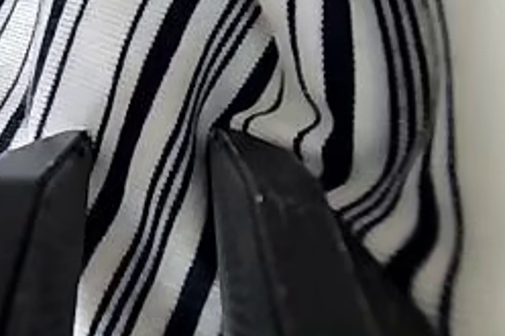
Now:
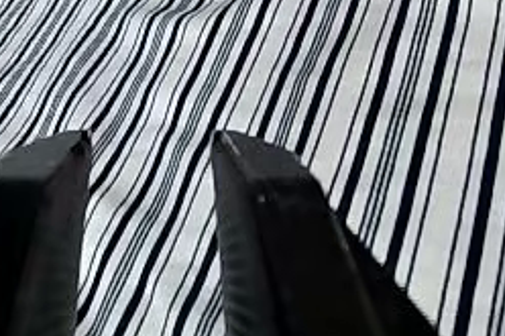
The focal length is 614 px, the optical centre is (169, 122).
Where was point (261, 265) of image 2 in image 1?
on the gripper
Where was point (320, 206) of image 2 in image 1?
on the gripper
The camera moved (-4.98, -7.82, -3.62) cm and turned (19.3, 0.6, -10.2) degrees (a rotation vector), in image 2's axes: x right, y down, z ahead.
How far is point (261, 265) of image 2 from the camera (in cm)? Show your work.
In image 1: it moves with the camera, so can't triangulate
Depth by eye ~ 6.5 cm
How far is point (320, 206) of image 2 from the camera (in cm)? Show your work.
In image 1: it moves with the camera, so can't triangulate
Depth by eye ~ 7.0 cm
